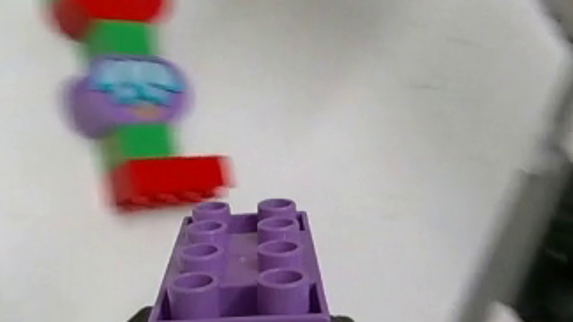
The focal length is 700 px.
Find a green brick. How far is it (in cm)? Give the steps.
Location: (134, 139)
Edge pixels: (101, 149), (174, 136)
Apparent size = sqrt((174 - 101)^2 + (149 - 136)^2) = 74 px
Real size ≈ 4.0 cm
Depth = focal length * real size / apparent size = 700 * 4.0 / 74 = 37.8 cm
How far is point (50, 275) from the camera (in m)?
0.363
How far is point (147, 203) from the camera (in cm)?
38.1
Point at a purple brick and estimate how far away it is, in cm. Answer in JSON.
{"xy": [240, 307], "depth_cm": 13.4}
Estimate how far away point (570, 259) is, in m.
0.622
